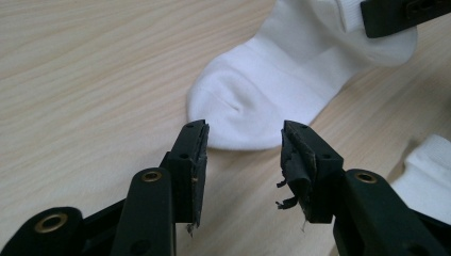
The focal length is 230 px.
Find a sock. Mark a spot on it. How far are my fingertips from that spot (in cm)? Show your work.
Where the fingertips would meet: at (246, 132), depth ≈ 11.2 cm
Sock: at (272, 81), depth ≈ 16.5 cm
Ahead = object depth − fingertip depth = 16.5 − 11.2 = 5.3 cm
Right of the fingertips ≈ 2.4 cm
Down from the fingertips ≈ -3.5 cm
Distance = √(ahead² + right² + down²) = √(5.3² + 2.4² + (-3.5)²) = 6.8 cm
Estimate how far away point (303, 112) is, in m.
0.158
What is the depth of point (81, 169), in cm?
11.6
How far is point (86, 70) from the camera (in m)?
0.149
